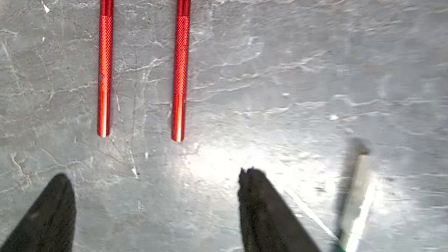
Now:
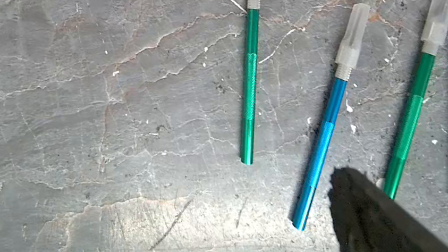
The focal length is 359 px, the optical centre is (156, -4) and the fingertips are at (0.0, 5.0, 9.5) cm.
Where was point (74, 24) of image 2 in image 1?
[135, 221]
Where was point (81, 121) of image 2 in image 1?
out of view
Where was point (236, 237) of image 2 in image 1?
out of view
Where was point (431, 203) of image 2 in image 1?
out of view
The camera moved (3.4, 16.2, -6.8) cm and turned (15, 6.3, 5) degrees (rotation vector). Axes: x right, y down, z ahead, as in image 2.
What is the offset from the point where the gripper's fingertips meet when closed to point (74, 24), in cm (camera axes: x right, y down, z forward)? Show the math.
Same point in image 1: (135, 221)
Lens distortion: small
Without the rotation = (135, 221) rotated by (-15, -6.3, -5) degrees = (114, 389)
Parallax in y = 389 - 24 = 365 px
Pixels from centre = 389 - (-4) = 393 px
Depth = (focal length * move down - pixels from centre * move ahead) / parallax = (359 * 16.2 - 393 * (-6.8)) / 365 = (5815.8 - (-2672.4)) / 365 = 8488.2 / 365 = 23.3 cm
Right of the camera = (x - centre x) * depth / focal length = (74 - 156) * 23.3 / 359 = -5.3 cm
Down from the camera = (y - centre y) * depth / focal length = (24 - (-4)) * 23.3 / 359 = 1.8 cm
Offset = (right, down, depth) - fingertips = (-5.3, 1.8, 23.3) - (0.0, 5.0, 9.5) = (-5.3, -3.2, 13.8) cm
Between the fingers? no
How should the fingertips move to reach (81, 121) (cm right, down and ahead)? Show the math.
Same point in image 1: out of view, so can't triangulate
Estimated depth ~ 23.7 cm
Right of the camera ~ -5.0 cm
Down from the camera ~ 7.8 cm
Offset = (right, down, depth) - fingertips = (-5.0, 7.8, 23.7) - (0.0, 5.0, 9.5) = (-5.0, 2.8, 14.2) cm
Between the fingers? no
